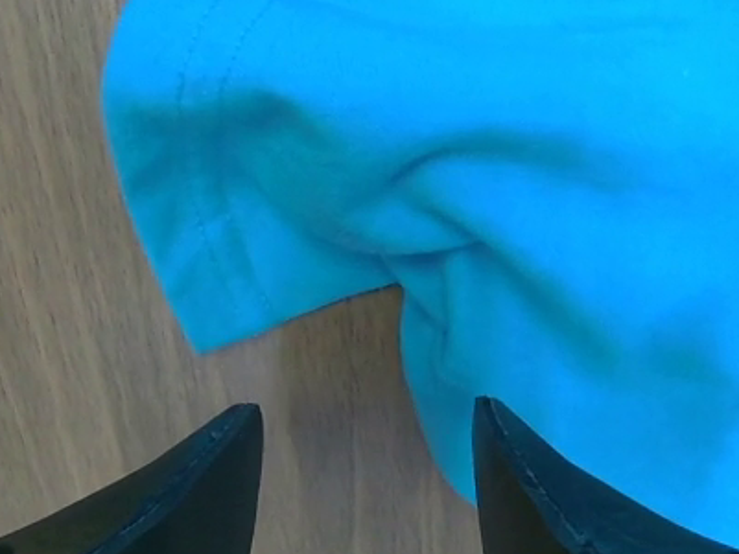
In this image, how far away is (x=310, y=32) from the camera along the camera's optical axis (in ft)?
0.388

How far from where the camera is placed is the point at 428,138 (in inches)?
4.78

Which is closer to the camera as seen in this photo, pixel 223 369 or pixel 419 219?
pixel 419 219

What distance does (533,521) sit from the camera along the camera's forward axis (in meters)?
0.084

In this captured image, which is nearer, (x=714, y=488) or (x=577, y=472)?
(x=577, y=472)

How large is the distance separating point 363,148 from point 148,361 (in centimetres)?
8.3

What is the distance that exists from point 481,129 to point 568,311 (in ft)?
0.144

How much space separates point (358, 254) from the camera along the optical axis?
0.500ft

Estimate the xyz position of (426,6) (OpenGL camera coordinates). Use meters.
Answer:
(0.011, 0.051, -0.139)

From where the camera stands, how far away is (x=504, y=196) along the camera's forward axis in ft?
0.436

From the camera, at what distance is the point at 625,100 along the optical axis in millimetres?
137

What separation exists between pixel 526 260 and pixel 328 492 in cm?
8.0

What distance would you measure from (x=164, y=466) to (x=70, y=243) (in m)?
0.078

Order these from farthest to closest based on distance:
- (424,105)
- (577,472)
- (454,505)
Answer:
(454,505) → (424,105) → (577,472)

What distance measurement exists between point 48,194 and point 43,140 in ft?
0.037

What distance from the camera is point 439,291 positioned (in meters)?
0.150

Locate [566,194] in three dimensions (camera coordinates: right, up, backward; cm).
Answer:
(3.7, 1.5, -13.6)

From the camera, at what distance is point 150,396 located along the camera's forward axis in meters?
0.174

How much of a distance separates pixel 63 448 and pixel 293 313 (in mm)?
72

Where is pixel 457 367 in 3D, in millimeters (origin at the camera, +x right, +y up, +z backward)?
(19, -19, -155)

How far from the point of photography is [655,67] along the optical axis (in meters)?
0.137

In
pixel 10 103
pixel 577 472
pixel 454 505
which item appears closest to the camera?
pixel 577 472

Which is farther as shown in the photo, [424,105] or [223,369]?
[223,369]
